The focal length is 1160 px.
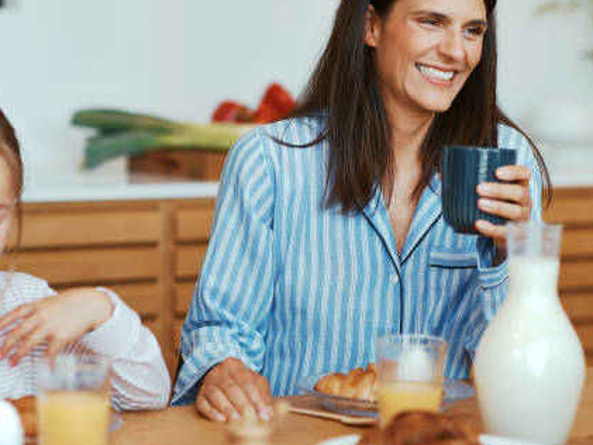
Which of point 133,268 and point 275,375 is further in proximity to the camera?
point 133,268

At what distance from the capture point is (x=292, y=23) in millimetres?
4072

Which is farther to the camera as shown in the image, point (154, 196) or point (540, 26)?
point (540, 26)

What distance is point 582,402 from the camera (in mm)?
1598

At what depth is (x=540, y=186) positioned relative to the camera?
2.05m

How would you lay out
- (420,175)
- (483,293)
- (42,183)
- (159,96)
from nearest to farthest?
(483,293)
(420,175)
(42,183)
(159,96)

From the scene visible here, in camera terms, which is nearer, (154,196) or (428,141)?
(428,141)

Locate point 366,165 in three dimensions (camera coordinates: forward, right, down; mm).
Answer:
(1995, 121, -98)

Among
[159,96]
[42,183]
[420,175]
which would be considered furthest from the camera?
[159,96]

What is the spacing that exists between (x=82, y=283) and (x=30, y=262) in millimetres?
165

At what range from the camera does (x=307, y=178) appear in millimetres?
1996

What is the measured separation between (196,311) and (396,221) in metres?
0.40

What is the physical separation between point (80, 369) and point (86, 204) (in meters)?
1.96

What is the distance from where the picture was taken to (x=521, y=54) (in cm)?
446

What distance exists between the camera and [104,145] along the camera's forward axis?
3.39m

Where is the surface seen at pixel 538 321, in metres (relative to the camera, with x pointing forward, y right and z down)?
(1.33, 0.28, 0.11)

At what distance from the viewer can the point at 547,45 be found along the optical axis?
4.51 metres

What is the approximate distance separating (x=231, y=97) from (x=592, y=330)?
1.44 meters

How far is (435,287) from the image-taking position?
1.97m

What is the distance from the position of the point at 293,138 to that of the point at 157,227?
4.10 feet

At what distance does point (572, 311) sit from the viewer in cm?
382

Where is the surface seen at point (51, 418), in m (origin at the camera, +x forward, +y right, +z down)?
(1.17, -0.25, 0.20)

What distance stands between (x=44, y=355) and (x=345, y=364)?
59 cm
